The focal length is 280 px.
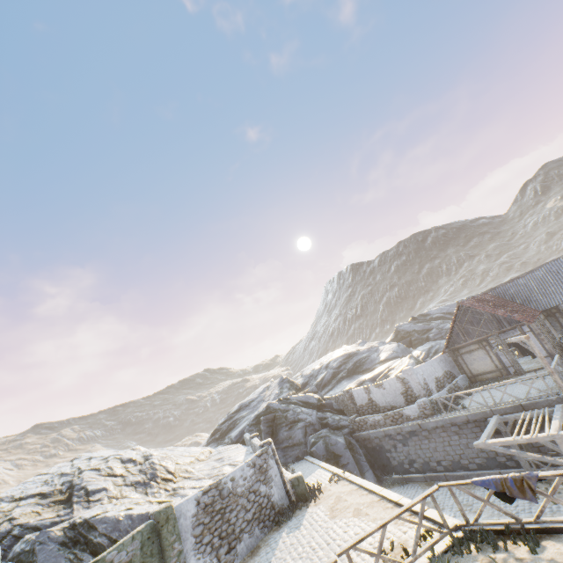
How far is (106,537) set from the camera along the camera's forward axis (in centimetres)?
1077

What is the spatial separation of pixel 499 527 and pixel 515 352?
1104cm

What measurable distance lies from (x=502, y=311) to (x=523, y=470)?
972 cm

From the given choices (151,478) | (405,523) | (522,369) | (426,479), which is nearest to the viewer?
(405,523)

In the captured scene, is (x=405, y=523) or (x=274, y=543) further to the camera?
(x=274, y=543)

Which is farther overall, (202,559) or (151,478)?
(151,478)

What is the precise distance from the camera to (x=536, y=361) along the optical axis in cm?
2088

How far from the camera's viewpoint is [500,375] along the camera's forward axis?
2017cm

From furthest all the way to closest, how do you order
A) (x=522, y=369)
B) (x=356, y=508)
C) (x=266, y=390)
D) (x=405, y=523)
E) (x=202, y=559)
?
(x=266, y=390) → (x=522, y=369) → (x=356, y=508) → (x=202, y=559) → (x=405, y=523)

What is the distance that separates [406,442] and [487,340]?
9.42 m

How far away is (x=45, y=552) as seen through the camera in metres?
10.2

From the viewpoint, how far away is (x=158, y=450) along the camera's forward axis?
2603cm

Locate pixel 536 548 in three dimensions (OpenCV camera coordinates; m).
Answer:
(5.83, 6.11, 6.44)

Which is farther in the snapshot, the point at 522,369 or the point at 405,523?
the point at 522,369

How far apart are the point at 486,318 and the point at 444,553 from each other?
17241mm

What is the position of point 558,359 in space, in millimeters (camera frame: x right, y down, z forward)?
(15203, 4278, 15469)

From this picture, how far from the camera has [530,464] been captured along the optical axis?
46.9 feet

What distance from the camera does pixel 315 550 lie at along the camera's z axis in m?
9.88

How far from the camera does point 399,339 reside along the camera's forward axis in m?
42.2

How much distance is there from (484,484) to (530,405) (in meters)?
9.96

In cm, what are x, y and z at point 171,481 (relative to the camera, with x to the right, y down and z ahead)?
(-669, 1222, 1719)

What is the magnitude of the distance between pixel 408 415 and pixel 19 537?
21.6 meters

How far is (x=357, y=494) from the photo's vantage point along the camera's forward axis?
12.5 m
